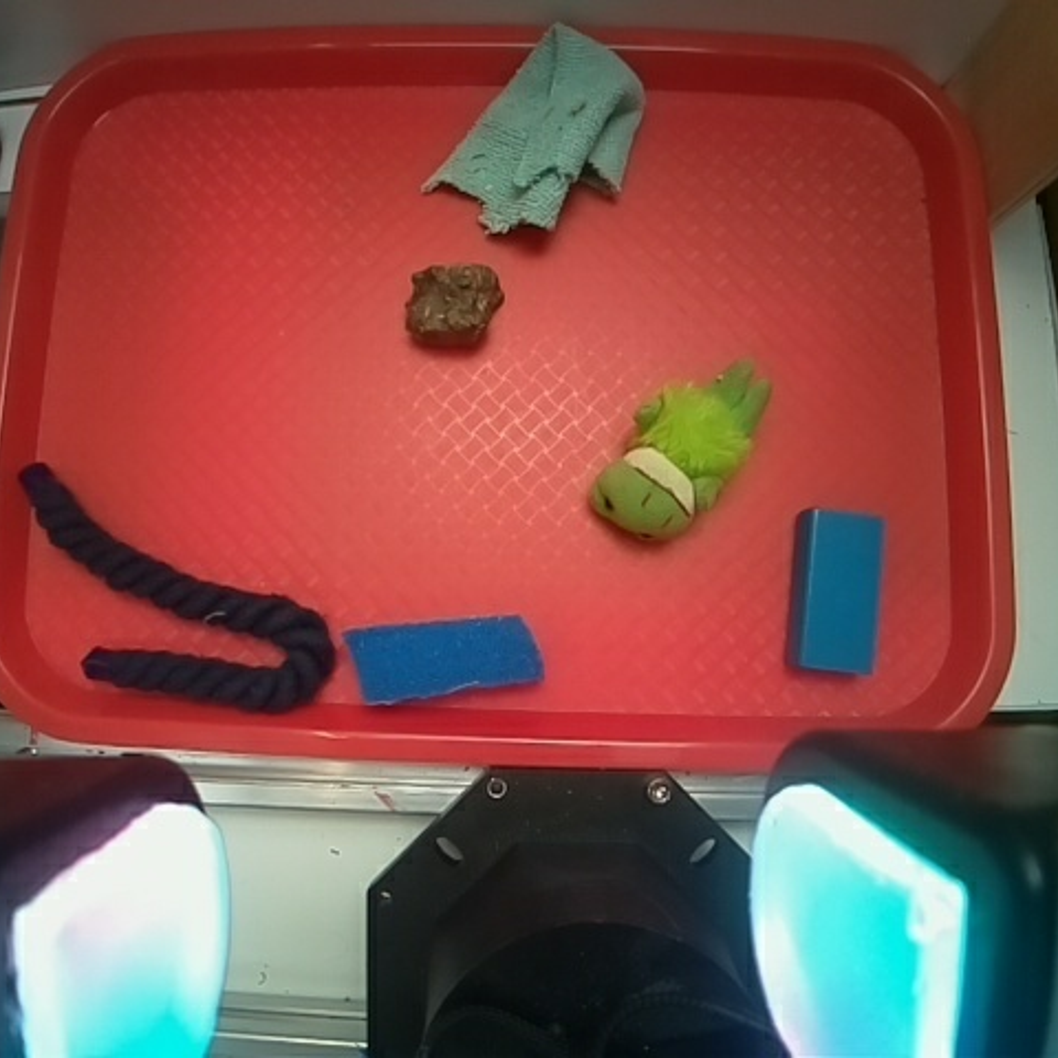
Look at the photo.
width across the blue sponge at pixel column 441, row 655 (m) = 0.027
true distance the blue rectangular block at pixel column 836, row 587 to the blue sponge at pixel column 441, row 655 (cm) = 15.4
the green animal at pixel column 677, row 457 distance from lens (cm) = 26.4
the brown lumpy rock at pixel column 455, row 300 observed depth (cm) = 28.6
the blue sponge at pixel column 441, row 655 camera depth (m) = 0.274
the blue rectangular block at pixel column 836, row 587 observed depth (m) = 0.277
